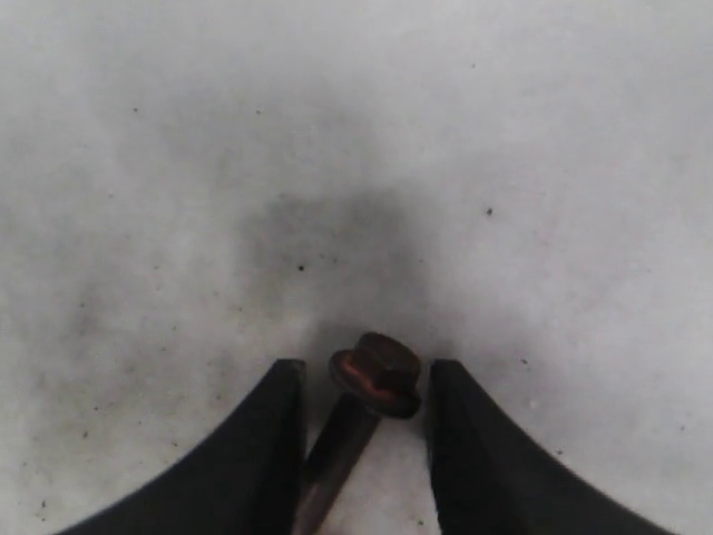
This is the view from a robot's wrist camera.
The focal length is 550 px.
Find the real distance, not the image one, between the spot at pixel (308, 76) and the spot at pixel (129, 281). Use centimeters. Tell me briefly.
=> Estimated: 6.3 cm.
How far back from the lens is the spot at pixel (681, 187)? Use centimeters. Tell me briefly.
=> Depth: 11.2 cm.
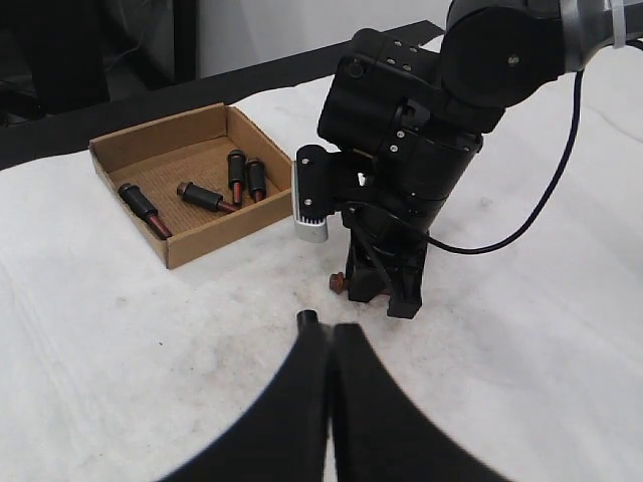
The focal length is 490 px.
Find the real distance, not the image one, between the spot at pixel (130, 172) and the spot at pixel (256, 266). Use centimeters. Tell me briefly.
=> Estimated: 17.5 cm.
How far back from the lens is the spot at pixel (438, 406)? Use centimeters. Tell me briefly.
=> Depth: 39.4 cm.
